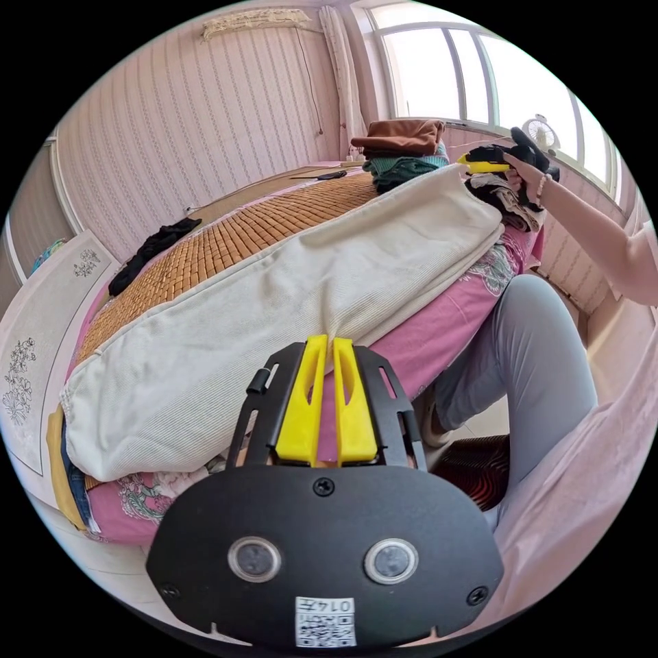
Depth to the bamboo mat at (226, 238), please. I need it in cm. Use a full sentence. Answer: The bamboo mat at (226, 238) lies at roughly 56.5 cm from the camera.
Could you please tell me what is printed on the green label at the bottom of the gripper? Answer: The label is actually white, and it has a QR code and some characters printed on it.
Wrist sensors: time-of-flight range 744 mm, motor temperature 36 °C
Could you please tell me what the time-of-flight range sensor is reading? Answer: It reads 744 mm.
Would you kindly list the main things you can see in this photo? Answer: I can see a bed with a woven mat, a white garment laid out flat, folded clothes, a black garment, a small fan, windows, a person's arm and leg, and black grippers with yellow jaws.
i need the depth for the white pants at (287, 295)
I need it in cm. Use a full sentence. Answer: The camera is separated from the white pants at (287, 295) by 26.5 cm.
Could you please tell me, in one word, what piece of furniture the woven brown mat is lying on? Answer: Bed
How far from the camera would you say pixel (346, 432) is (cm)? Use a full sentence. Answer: The camera depth at pixel (346, 432) is 6.8 cm.
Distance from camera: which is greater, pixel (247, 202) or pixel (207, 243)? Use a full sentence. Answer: Comparing pixel (207, 243) and pixel (247, 202), the more distant object is pixel (247, 202).
